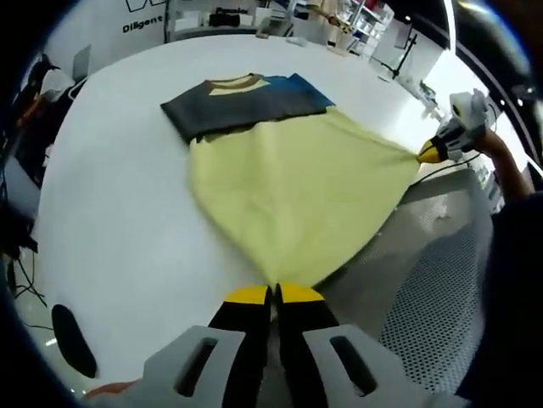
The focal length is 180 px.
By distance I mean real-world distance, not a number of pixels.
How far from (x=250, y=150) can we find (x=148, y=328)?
0.26 metres

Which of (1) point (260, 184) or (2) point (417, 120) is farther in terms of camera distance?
(2) point (417, 120)

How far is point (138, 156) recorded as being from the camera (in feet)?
0.66

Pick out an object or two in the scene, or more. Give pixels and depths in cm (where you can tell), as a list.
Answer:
- white table [110, 195]
- tan collar [241, 84]: 33.7 cm

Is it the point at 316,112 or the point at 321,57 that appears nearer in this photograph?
the point at 316,112

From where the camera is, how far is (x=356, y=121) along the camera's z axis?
14.88 inches

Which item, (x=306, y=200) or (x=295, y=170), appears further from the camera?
(x=295, y=170)

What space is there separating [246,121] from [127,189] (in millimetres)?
206

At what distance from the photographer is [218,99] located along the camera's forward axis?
288 mm

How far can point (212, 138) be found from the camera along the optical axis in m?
0.24

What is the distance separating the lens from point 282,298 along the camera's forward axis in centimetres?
8.8

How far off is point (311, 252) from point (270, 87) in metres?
0.36

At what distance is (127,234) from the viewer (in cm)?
15.4

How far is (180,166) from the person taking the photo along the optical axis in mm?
211

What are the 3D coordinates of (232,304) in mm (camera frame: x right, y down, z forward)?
(-23, 52, 81)

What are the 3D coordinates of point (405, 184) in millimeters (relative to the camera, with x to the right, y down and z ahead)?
(215, -33, 242)

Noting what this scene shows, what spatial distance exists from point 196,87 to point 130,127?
0.17 metres

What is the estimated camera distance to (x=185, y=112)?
0.25 meters
